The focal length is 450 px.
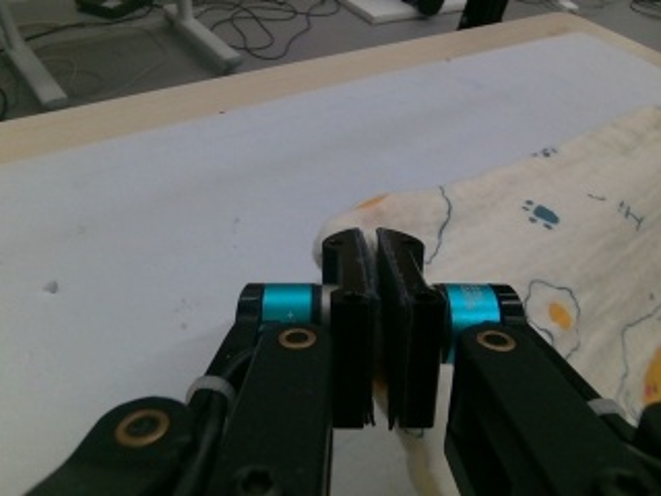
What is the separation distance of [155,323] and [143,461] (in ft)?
0.46

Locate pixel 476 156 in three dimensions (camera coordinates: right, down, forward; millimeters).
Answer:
(92, -58, 284)

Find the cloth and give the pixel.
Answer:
(612,236)

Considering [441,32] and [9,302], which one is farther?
[441,32]

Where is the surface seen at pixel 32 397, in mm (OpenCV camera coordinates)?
(-104, 52, 154)

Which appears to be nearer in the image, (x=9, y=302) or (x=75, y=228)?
(x=9, y=302)

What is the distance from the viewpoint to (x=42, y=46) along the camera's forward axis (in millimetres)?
1569

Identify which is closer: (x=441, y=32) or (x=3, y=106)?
(x=3, y=106)

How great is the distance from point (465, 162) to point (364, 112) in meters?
0.08

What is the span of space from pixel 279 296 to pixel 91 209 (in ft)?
0.56

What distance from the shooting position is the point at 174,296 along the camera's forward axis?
7.43 inches

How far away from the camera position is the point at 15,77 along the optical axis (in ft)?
4.66

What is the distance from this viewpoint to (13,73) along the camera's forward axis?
1.44 m

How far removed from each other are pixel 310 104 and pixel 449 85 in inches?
4.53

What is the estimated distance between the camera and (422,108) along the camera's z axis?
0.32 metres

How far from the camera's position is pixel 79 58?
1544mm

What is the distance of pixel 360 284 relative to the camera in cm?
8.6

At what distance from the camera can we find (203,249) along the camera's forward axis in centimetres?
20.8
